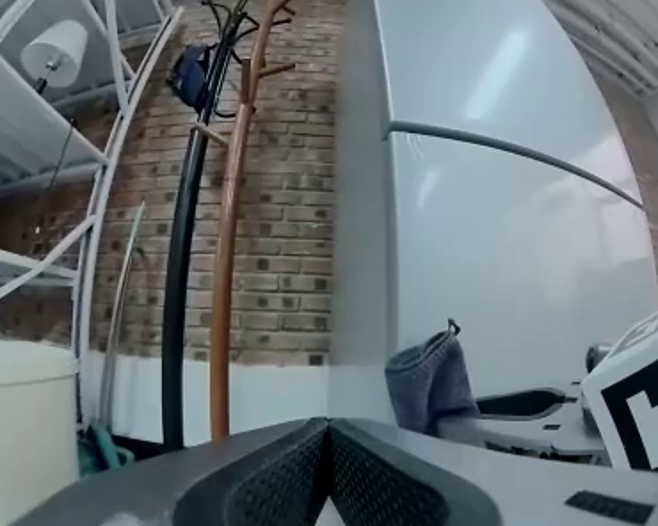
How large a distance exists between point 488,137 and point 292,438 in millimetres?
332

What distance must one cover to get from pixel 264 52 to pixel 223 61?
0.238 m

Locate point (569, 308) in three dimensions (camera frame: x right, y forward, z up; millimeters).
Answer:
(269, 240, -45)

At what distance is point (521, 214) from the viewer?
0.251 meters

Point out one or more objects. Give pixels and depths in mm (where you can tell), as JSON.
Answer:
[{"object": "brick wall", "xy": [281, 244], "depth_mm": 859}, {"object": "coat stand", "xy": [224, 244], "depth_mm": 436}, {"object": "cloth", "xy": [429, 375], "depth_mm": 169}, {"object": "bin", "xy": [6, 414]}, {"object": "fridge", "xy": [493, 191], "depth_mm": 252}]

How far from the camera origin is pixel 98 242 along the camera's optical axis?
29.55 inches

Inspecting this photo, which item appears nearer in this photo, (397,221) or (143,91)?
(397,221)

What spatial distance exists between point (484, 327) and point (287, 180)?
82.3cm

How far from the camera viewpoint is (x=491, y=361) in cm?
21.8

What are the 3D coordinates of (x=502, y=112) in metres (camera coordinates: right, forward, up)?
(0.213, 0.283, 0.190)

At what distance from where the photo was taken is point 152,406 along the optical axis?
0.694m

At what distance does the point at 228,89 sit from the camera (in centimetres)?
99.0

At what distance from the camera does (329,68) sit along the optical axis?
1058 millimetres

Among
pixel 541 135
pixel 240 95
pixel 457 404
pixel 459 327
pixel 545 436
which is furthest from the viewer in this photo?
pixel 240 95

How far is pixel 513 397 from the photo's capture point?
177 mm

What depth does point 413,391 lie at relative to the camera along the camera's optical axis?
17.1 cm

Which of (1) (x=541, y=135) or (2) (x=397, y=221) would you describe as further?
(1) (x=541, y=135)

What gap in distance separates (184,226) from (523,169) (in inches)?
25.09
